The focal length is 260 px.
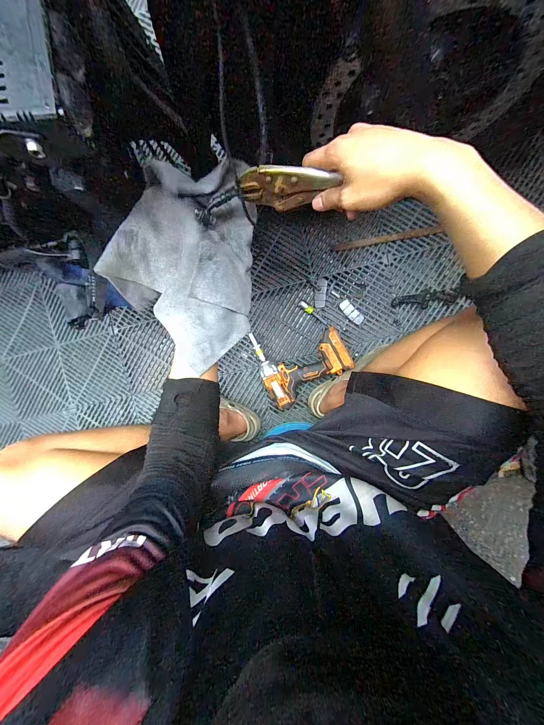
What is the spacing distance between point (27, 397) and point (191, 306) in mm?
783

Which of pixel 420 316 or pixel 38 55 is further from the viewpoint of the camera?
pixel 420 316

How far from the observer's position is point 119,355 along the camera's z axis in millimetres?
746

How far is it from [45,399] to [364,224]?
104.5 centimetres

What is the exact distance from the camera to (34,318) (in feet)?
2.506

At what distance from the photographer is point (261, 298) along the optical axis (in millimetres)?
697

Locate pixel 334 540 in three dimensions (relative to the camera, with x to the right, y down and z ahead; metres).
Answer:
(0.060, 0.171, 0.249)

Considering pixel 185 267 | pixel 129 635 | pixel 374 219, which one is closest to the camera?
pixel 129 635

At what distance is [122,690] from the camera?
148mm

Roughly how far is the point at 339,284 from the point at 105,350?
26.79 inches

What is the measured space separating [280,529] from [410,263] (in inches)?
26.37

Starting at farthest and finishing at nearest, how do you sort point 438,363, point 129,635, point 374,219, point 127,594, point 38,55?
1. point 374,219
2. point 438,363
3. point 127,594
4. point 129,635
5. point 38,55

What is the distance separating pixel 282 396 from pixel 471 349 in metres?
0.431

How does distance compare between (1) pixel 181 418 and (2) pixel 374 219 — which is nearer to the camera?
(1) pixel 181 418

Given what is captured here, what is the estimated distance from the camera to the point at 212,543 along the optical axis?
26.4cm

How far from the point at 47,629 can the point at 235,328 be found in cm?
34.7

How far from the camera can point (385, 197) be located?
253mm

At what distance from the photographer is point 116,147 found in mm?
329

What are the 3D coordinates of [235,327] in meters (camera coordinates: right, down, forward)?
(-0.058, -0.056, 0.414)

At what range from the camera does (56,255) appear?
1.428 feet

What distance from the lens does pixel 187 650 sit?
0.171 metres

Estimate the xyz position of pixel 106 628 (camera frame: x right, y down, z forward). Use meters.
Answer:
(-0.110, 0.177, 0.172)
